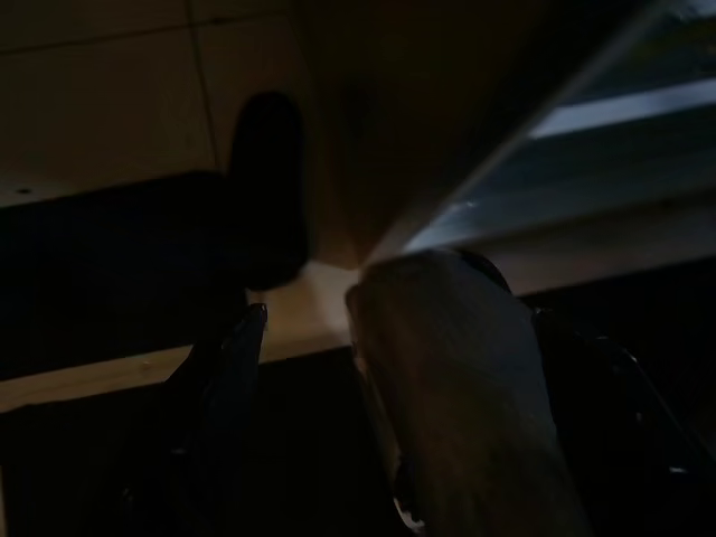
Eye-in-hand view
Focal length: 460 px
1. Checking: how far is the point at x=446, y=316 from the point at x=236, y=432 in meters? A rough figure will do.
0.08 meters
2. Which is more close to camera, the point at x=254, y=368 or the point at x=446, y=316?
the point at x=254, y=368
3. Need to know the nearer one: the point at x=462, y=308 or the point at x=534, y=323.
the point at x=534, y=323
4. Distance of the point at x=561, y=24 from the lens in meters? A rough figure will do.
0.09 meters
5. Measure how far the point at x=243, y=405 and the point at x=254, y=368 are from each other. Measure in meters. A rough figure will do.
0.01 meters
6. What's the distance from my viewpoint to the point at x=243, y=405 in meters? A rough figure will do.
0.09 meters
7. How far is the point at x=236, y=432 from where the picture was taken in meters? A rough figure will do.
0.09 meters
